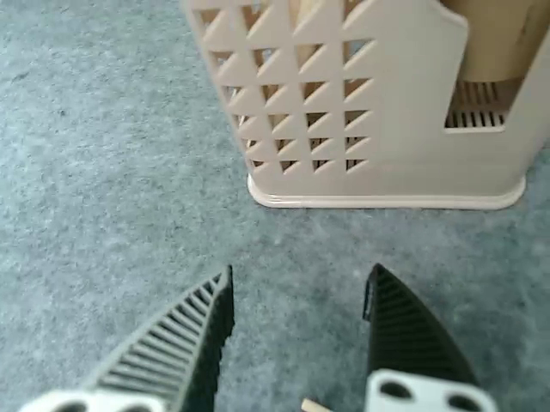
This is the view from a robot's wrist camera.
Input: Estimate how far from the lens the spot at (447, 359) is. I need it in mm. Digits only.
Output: 84
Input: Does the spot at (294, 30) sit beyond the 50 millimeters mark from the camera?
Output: yes
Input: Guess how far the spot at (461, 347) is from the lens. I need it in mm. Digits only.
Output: 151
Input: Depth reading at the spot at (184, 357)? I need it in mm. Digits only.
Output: 87
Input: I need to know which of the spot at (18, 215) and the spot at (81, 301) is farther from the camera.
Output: spot at (18, 215)
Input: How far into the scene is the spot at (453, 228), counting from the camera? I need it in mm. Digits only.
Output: 173
